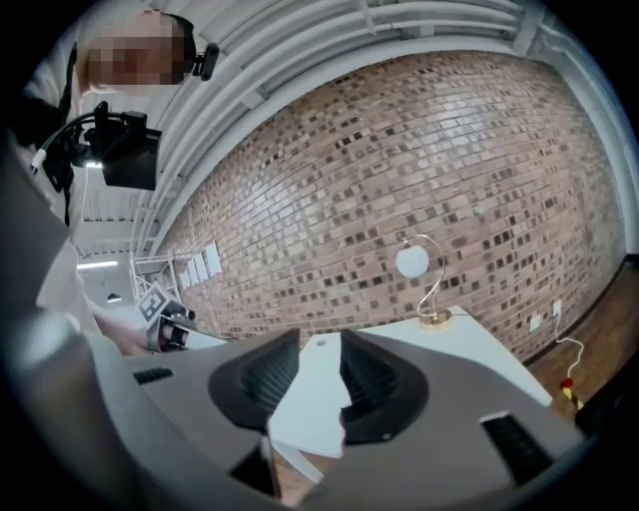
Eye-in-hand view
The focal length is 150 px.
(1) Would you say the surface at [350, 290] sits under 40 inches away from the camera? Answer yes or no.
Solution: Yes.
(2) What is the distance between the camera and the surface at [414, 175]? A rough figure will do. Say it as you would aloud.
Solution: Twenty-five inches.
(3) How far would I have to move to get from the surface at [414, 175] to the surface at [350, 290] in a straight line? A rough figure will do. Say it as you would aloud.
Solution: Twenty-seven inches.
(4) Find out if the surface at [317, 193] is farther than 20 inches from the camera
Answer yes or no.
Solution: Yes.
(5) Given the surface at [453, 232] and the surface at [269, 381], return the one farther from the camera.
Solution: The surface at [453, 232].
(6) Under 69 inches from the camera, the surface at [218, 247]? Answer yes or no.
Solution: Yes.
